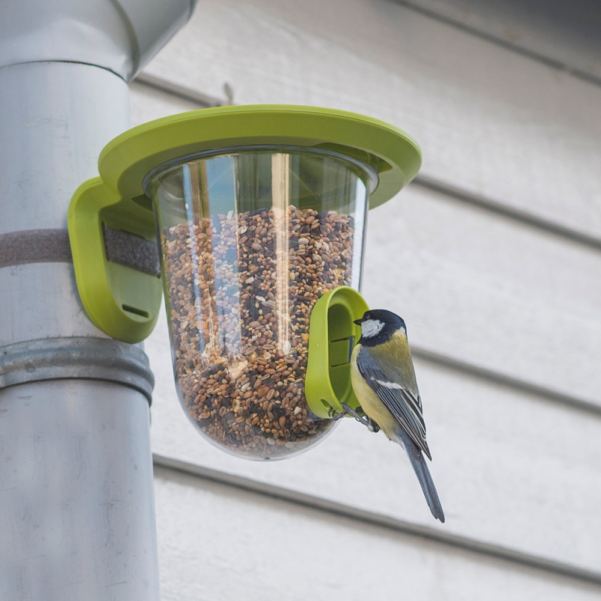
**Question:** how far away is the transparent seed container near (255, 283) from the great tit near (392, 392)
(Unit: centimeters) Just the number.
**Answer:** 15

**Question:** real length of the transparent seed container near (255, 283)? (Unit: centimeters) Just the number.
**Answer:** 18

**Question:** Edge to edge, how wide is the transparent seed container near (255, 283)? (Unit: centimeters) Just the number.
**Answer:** 11

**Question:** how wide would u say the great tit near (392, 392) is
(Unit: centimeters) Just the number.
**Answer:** 5

